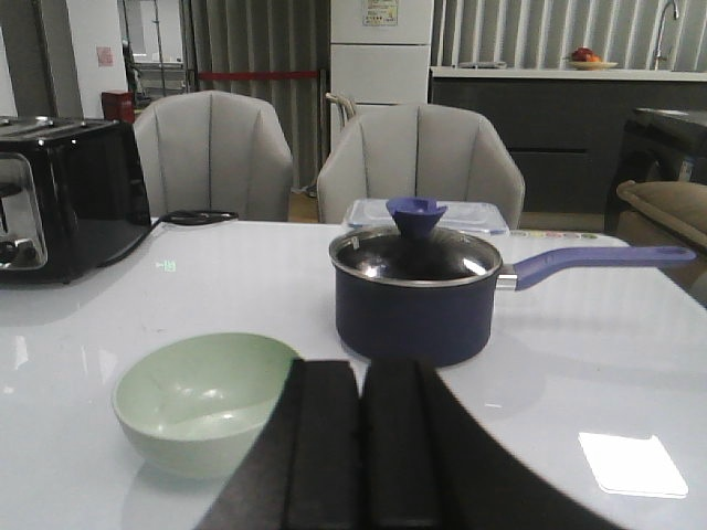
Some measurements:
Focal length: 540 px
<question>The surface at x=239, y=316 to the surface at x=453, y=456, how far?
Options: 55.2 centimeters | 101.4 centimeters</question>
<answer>55.2 centimeters</answer>
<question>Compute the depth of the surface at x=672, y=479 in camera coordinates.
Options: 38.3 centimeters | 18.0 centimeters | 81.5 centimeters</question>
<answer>38.3 centimeters</answer>
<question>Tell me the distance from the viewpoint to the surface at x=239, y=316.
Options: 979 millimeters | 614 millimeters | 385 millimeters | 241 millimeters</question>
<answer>614 millimeters</answer>
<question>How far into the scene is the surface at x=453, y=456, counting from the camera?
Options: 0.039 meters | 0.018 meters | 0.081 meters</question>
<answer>0.081 meters</answer>
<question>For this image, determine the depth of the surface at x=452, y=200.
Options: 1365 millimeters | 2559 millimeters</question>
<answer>1365 millimeters</answer>
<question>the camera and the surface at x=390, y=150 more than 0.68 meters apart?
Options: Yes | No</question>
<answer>Yes</answer>
